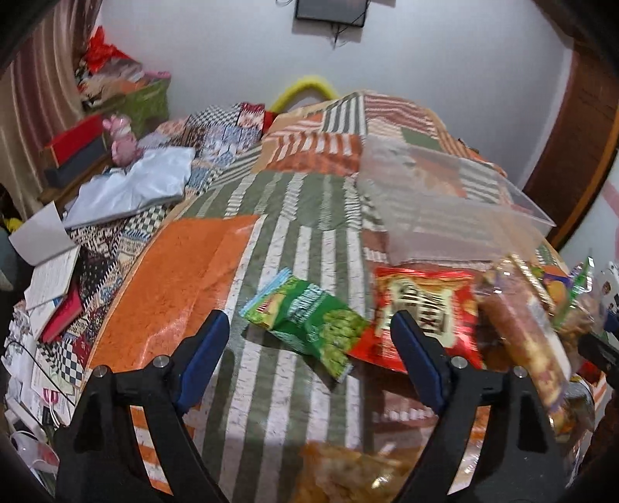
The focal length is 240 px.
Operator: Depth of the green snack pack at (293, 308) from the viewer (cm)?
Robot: The green snack pack at (293, 308) sits about 14.1cm away.
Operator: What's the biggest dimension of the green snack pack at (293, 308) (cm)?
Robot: Roughly 6.8cm.
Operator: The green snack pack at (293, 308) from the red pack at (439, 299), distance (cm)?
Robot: ~9.9cm
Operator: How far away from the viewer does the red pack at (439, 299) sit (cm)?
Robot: The depth is 14.4cm.
